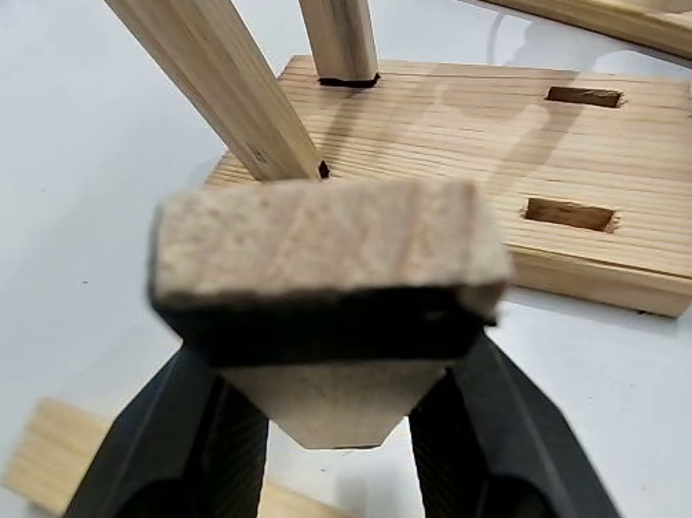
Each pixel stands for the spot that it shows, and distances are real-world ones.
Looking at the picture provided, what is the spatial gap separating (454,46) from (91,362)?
31.0 centimetres

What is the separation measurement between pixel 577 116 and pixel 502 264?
0.22 m

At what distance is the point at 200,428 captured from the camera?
2.31 inches

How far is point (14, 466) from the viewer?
17.0 centimetres

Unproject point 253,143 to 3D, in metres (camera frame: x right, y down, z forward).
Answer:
(-0.041, -0.052, 0.186)

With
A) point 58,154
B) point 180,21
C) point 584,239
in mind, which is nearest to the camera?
point 180,21

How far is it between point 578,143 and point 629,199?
4.0cm

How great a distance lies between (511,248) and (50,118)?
1.163 feet

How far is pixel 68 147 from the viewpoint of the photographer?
0.30 m

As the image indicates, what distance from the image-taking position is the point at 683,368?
168mm

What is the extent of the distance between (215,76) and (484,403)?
0.14 metres

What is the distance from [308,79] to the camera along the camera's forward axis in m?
0.27

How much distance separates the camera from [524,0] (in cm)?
32.0

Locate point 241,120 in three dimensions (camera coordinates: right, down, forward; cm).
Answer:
(-4.4, -5.8, 17.2)

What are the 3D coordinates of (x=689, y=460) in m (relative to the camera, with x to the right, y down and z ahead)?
(0.119, 0.070, 0.149)

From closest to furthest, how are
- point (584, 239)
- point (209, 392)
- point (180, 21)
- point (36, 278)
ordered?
point (209, 392) → point (180, 21) → point (584, 239) → point (36, 278)

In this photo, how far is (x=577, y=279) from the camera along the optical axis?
7.18 inches

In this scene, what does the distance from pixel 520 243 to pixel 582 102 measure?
0.11 m

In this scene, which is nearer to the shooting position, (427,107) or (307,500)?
(307,500)

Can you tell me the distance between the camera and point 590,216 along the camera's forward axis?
194mm

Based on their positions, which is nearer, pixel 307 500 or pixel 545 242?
pixel 307 500

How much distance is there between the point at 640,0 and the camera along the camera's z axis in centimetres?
28.1

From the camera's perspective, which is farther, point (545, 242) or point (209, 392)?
point (545, 242)
